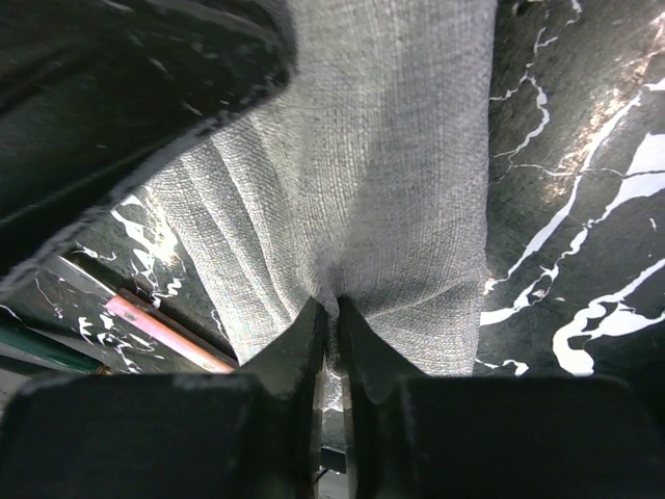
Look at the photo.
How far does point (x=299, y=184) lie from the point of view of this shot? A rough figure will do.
Roughly 0.12 m from the viewpoint.

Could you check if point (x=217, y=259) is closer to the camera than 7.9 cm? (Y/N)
N.

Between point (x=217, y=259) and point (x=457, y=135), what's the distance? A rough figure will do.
It's about 0.10 m.

